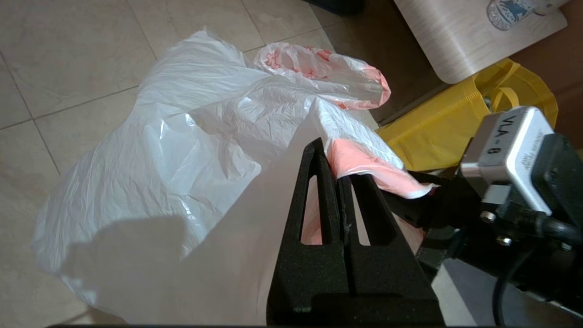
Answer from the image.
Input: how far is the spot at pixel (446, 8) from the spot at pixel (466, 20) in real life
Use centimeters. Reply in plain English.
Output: ~5.1 cm
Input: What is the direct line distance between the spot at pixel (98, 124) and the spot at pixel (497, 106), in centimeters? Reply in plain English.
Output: I get 94.4 cm.
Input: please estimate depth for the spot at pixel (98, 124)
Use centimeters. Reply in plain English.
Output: Looks like 76.8 cm.
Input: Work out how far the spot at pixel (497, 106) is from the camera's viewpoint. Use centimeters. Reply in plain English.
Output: It's 75.9 cm away.
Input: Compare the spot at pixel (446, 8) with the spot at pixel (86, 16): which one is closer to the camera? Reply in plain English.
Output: The spot at pixel (446, 8) is in front.
